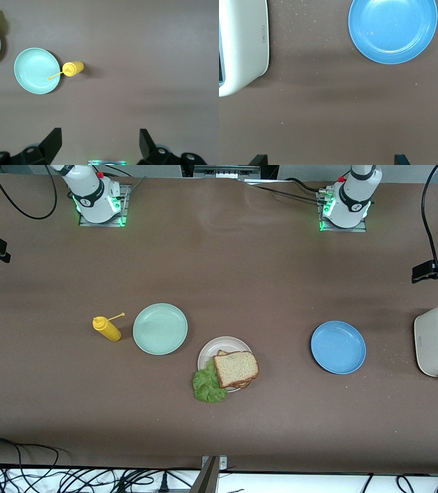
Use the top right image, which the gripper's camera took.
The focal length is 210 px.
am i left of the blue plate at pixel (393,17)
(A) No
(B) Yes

B

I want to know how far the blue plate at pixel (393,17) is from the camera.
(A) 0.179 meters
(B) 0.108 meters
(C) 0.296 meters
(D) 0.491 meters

D

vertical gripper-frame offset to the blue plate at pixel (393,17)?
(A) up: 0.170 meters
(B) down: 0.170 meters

A

